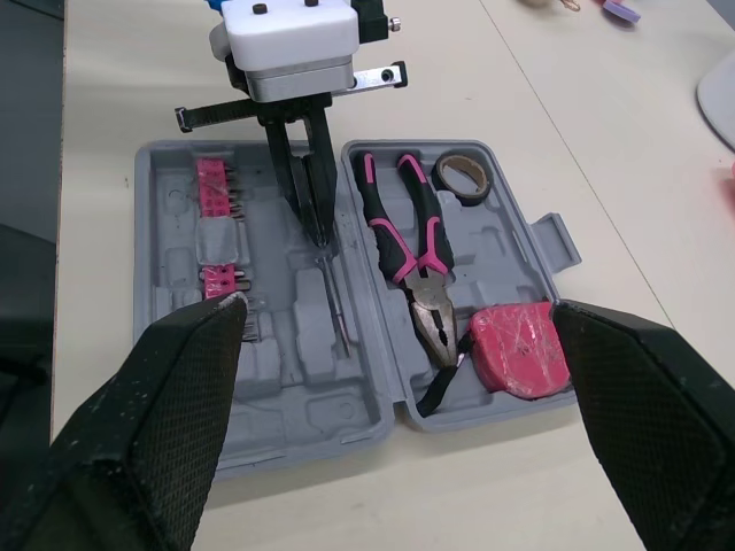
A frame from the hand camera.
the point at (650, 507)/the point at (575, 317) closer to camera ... The point at (650, 507).
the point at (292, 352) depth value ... 23 cm.
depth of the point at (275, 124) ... 23 cm.
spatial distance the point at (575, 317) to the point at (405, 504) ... 17 cm.
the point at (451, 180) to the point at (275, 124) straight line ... 14 cm.
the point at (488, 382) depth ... 25 cm.
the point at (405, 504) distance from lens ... 22 cm.
